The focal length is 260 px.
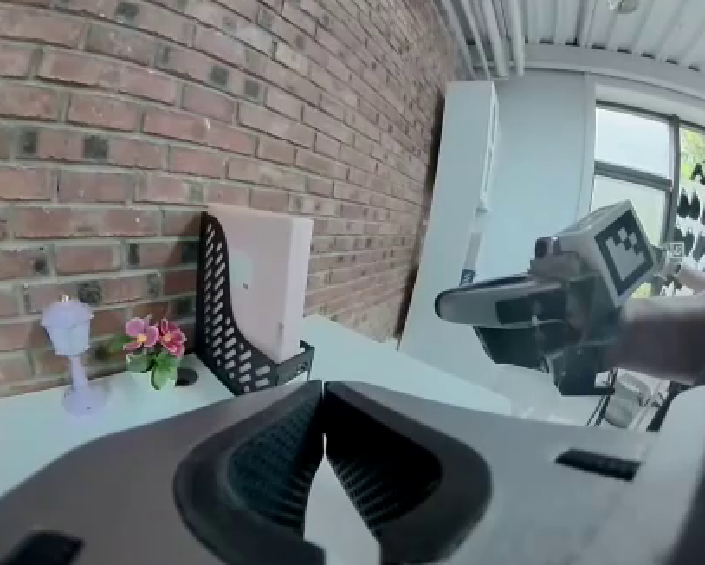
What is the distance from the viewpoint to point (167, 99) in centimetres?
30.8

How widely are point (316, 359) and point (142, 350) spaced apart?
0.38 meters

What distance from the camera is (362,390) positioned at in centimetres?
10.4

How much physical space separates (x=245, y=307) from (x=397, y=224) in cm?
97.9

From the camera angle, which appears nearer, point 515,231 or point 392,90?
point 392,90

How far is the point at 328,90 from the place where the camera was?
1.997 feet

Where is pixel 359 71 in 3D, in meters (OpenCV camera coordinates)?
(0.041, -0.667, 0.688)

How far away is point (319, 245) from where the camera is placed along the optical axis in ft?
2.56

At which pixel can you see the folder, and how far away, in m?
(271, 274), 0.345 m

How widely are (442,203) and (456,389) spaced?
40.79 inches

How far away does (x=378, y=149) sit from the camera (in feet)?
2.97

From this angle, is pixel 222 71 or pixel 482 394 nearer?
pixel 222 71

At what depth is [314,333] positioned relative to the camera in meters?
0.73

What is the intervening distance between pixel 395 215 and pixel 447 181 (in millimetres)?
404

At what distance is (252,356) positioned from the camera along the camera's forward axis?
1.256 feet

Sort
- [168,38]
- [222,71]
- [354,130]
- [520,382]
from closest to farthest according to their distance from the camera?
1. [168,38]
2. [222,71]
3. [354,130]
4. [520,382]

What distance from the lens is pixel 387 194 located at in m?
1.06

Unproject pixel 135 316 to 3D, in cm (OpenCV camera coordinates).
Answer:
(-39.1, 7.1, 38.4)
